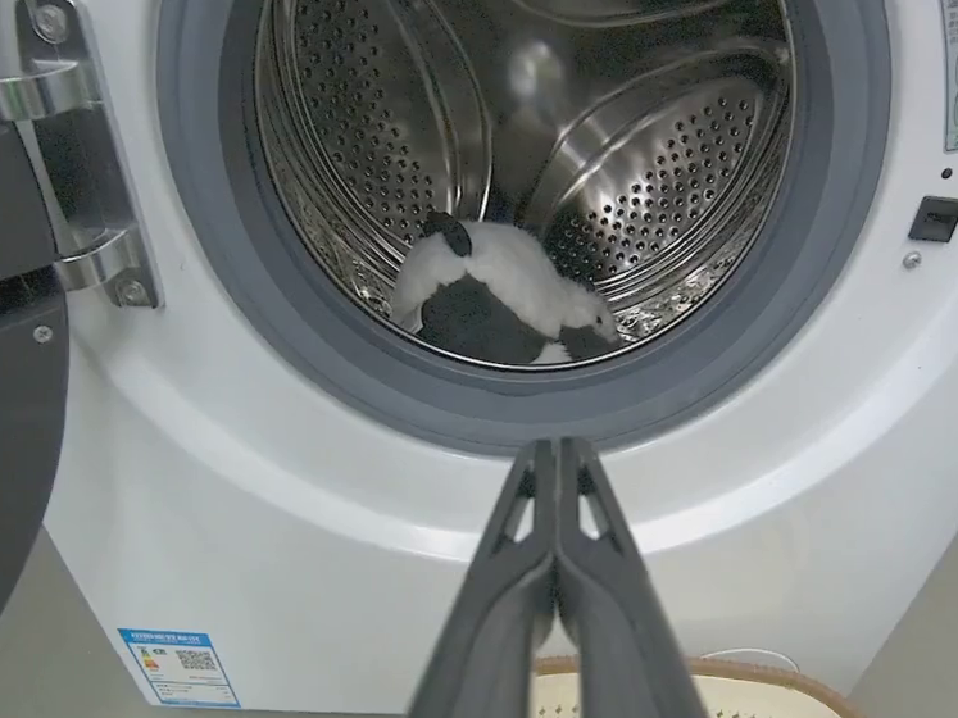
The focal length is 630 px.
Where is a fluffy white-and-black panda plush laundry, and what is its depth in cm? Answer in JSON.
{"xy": [482, 299], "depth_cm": 49.1}
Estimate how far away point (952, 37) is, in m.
0.261
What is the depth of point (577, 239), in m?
0.705
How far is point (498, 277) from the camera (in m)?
0.494
